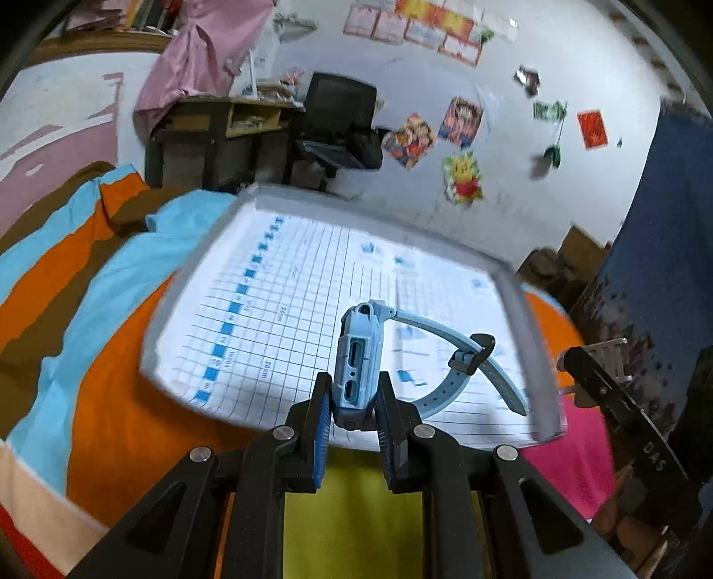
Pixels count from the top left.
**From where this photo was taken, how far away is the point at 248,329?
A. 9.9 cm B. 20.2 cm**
B.

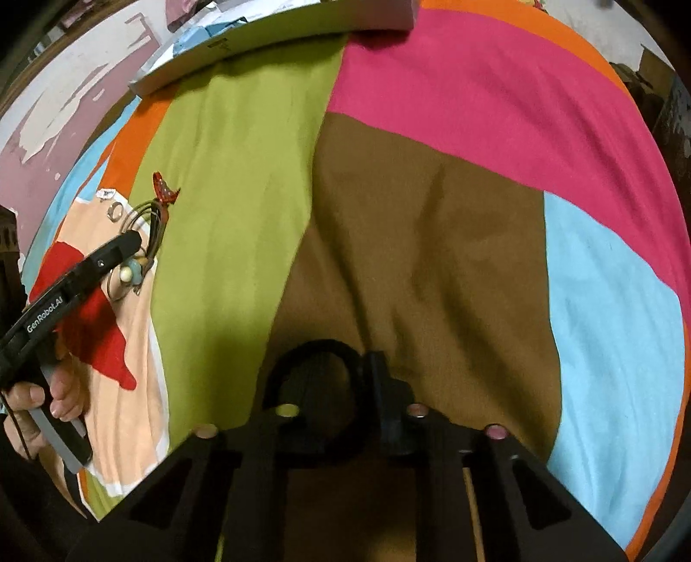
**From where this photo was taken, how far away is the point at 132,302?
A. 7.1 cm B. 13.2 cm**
B.

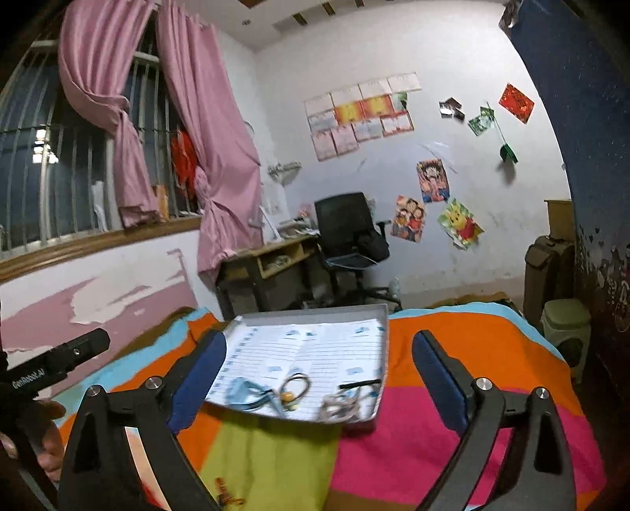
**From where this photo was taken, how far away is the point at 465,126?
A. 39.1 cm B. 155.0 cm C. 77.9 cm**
B.

